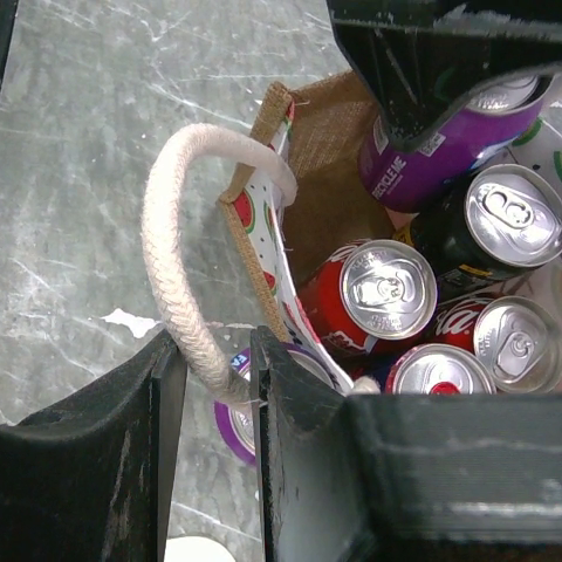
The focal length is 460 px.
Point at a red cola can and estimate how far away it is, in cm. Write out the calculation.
Pixel: (369, 301)
Edges: (362, 242), (373, 353)
Span in the image = sqrt((373 - 362)**2 + (353 - 242)**2) = 112 px
True span ~ 5.9 cm
Distance from the camera = focal length * true span / span in the image = 460 * 5.9 / 112 = 24.2 cm
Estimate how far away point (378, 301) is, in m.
0.238
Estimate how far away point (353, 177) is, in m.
0.372
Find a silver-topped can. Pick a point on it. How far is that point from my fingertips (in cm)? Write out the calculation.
Where the fingertips would meet: at (226, 329), depth ~ 14.9 cm
Silver-topped can: at (501, 225), depth ~ 22.1 cm
Forward = object depth - fingertip depth = 22.1 - 14.9 = 7.2 cm
Right of the fingertips ~ 13.2 cm
Down from the fingertips ~ -4.2 cm
Straight-line distance = sqrt(forward**2 + right**2 + down**2) = sqrt(7.2**2 + 13.2**2 + (-4.2)**2) = 15.6 cm
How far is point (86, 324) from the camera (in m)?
0.333
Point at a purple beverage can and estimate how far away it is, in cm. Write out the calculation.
Pixel: (405, 180)
Edges: (359, 175), (526, 129)
Span in the image = sqrt((526 - 359)**2 + (175 - 129)**2) = 173 px
True span ~ 8.7 cm
Distance from the camera = focal length * true span / span in the image = 460 * 8.7 / 173 = 23.1 cm
